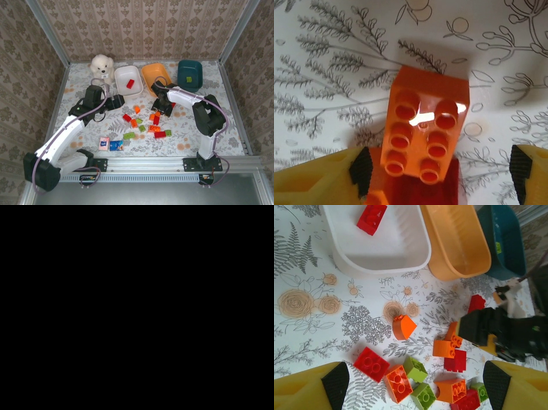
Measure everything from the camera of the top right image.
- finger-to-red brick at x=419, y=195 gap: 3.2cm
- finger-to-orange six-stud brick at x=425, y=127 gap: 1.3cm
